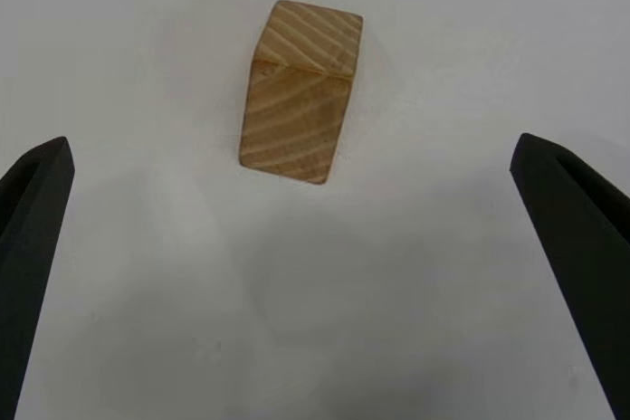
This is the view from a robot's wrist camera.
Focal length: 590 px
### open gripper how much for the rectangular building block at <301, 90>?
I'd say 2.5 cm.

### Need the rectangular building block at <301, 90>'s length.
4.6 cm or so.

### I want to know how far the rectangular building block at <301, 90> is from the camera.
Somewhere near 14.0 cm.

